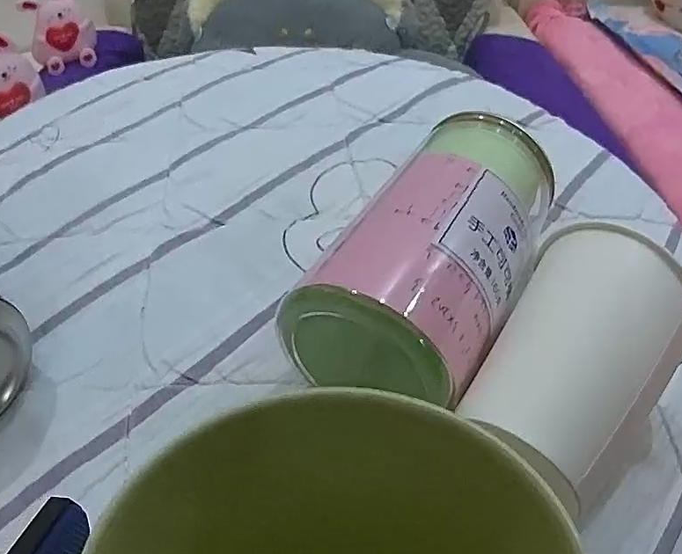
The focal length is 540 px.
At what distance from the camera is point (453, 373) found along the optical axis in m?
0.15

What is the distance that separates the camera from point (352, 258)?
0.17 m

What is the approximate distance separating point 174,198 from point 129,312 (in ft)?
0.27

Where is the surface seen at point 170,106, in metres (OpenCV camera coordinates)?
(-0.117, -0.124, 0.360)

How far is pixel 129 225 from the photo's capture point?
10.54 inches

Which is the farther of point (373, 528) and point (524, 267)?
point (524, 267)

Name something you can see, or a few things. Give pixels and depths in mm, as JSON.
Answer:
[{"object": "white cup", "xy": [582, 346], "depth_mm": 148}]

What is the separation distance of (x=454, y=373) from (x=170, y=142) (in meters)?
0.25

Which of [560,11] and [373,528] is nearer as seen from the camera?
[373,528]

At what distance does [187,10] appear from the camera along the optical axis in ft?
2.75

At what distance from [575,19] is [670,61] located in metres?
0.26

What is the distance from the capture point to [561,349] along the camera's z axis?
0.489 feet

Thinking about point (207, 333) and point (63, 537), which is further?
point (207, 333)

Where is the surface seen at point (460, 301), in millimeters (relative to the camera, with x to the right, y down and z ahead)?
(36, 7, 162)

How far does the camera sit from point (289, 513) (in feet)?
0.32

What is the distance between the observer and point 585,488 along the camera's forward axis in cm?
13.2

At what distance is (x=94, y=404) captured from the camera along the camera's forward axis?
0.627ft

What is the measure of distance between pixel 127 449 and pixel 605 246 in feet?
0.60
